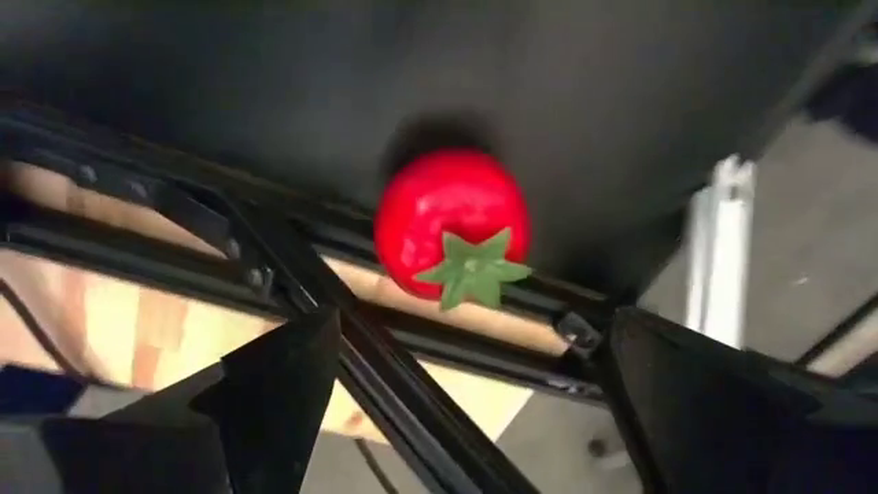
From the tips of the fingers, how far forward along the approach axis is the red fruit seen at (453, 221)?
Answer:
Approx. 82 millimetres.
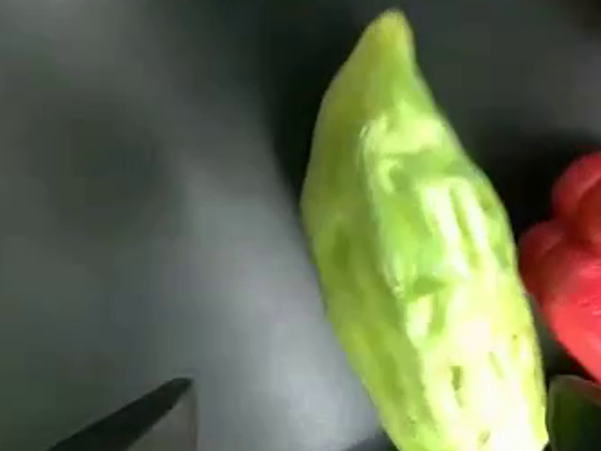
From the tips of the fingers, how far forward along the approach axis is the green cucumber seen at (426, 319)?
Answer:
Approx. 23 millimetres.
